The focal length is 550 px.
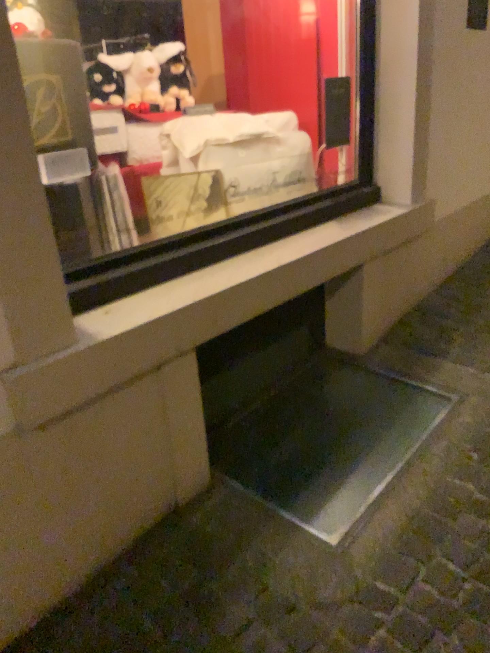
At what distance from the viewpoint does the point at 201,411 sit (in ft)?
7.00

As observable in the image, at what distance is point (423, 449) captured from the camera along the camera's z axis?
199 cm

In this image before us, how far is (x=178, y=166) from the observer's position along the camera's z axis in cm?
249

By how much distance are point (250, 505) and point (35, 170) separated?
47.8 inches

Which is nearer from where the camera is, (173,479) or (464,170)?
(173,479)

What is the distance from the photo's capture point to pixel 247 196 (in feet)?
7.87

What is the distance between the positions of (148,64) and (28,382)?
6.60 ft

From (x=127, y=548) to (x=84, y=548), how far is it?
16 centimetres

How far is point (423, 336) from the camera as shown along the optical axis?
2660mm

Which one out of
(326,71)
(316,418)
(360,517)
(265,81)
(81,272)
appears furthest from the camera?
(265,81)

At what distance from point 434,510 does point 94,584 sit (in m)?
1.04

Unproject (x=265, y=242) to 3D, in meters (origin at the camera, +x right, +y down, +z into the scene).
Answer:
(0.08, -0.30, 2.12)

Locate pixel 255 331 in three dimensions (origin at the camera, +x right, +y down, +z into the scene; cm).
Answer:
(5, 5, 225)

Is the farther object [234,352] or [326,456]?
[234,352]

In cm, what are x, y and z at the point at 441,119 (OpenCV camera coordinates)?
(102, -103, 285)

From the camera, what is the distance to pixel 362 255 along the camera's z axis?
91.5 inches

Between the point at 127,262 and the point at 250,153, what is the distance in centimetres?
96

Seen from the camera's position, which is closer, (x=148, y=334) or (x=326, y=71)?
(x=148, y=334)

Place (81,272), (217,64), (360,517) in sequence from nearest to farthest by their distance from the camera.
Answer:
1. (81,272)
2. (360,517)
3. (217,64)

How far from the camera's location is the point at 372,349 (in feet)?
8.56

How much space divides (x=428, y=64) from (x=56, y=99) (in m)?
1.72

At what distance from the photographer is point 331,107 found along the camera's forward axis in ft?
8.91

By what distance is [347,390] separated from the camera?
2.36 m
